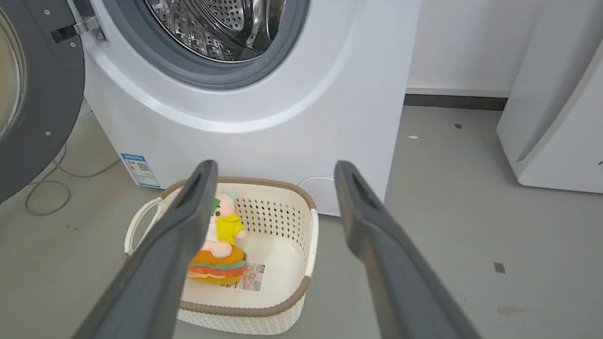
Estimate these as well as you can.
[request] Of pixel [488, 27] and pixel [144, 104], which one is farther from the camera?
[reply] pixel [488, 27]
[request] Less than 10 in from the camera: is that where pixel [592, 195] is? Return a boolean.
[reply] false
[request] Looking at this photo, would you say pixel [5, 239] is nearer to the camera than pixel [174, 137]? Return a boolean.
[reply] false
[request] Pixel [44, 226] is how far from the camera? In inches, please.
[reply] 27.2 in
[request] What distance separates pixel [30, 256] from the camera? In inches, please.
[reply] 24.6 in
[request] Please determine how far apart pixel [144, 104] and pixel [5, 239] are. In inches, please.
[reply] 22.1 in
